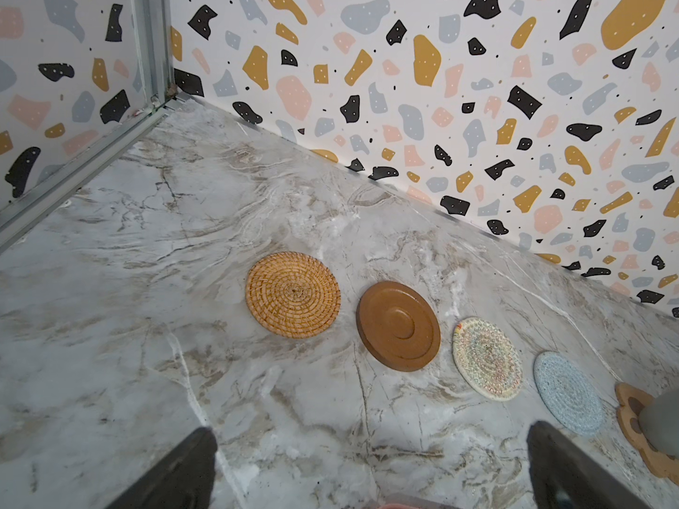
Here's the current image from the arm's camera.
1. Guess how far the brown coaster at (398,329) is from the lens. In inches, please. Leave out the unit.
15.1
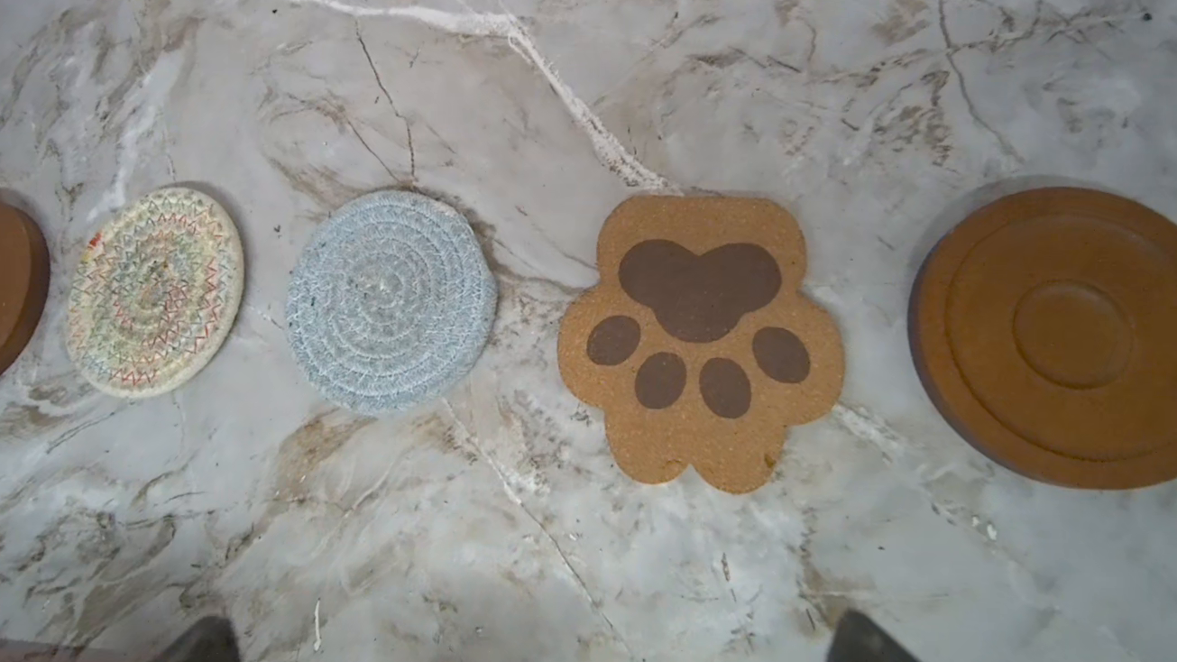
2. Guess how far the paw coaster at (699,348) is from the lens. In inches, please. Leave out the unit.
10.2
